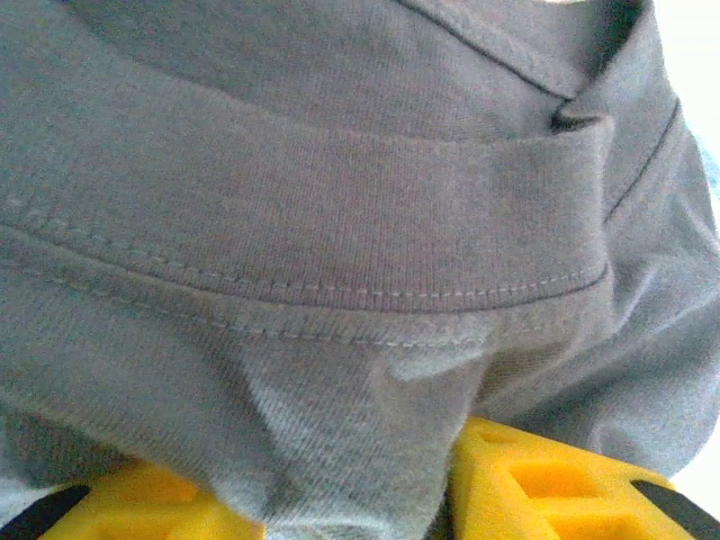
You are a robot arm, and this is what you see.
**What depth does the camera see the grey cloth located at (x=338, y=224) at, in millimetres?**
about 69 millimetres

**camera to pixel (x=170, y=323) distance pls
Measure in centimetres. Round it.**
about 6 centimetres

